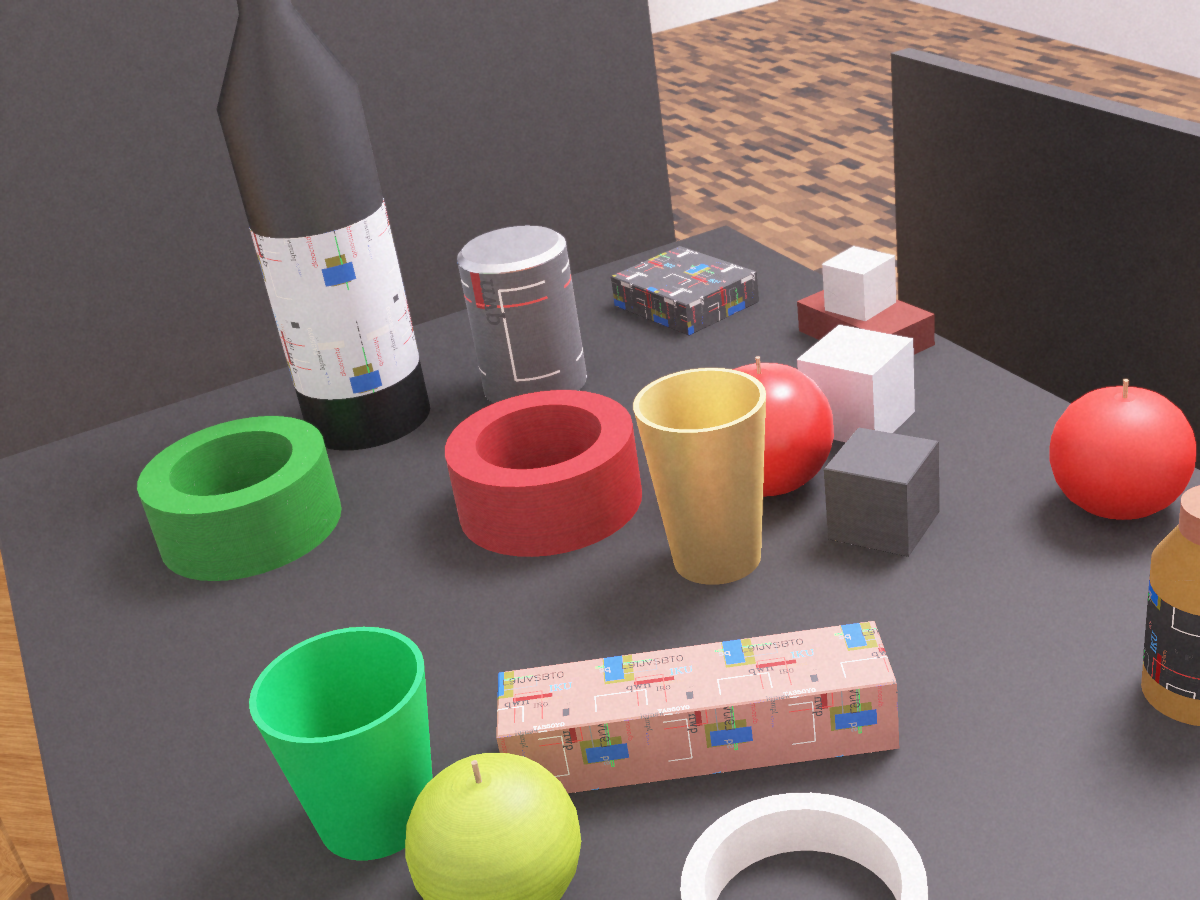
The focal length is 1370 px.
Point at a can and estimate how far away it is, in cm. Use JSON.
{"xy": [522, 312], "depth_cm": 90.5}
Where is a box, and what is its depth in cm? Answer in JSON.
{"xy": [685, 289], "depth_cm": 102.4}
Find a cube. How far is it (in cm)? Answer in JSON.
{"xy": [882, 491], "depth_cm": 72.9}
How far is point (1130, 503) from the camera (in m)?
0.715
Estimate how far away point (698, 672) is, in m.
0.622
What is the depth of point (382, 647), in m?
0.617
